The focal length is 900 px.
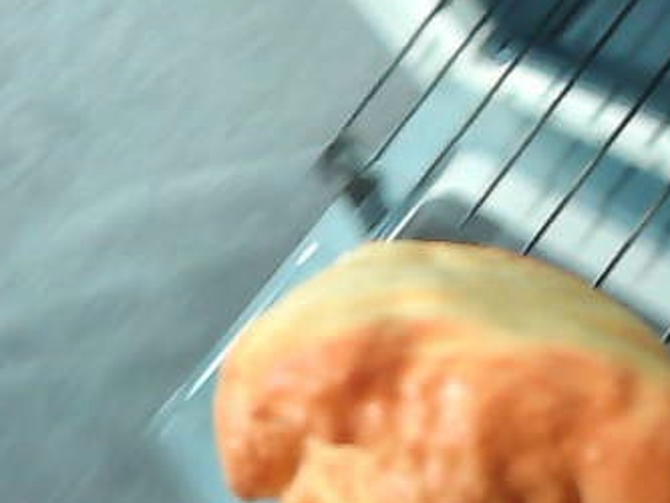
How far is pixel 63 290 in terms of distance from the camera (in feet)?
1.567

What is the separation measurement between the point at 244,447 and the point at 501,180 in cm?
27.3

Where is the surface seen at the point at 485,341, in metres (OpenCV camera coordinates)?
(0.013, 0.008, 0.078)

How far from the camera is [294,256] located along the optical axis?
15.29 inches

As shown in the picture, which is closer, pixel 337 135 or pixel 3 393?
pixel 337 135

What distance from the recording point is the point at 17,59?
0.643m

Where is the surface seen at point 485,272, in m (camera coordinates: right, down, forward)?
(0.016, 0.002, 0.096)

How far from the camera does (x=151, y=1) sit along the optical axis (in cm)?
57.7

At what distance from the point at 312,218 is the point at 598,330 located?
0.314 m

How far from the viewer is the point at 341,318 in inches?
3.24

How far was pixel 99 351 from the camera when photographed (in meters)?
0.436

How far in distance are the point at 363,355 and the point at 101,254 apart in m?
0.413

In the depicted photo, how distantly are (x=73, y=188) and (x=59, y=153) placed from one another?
3.8cm

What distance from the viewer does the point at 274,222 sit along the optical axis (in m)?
0.410

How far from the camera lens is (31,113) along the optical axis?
59.3 cm

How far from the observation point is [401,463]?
75mm

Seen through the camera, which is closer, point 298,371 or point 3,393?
point 298,371

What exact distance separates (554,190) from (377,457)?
0.861ft

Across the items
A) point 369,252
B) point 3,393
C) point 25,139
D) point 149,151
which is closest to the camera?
point 369,252

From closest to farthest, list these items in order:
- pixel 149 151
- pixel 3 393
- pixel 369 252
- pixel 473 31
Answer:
pixel 369 252 → pixel 473 31 → pixel 3 393 → pixel 149 151

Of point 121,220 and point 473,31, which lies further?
point 121,220

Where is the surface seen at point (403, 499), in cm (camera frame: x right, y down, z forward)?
(0.6, 2.0, 7.4)

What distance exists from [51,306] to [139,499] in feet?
0.463
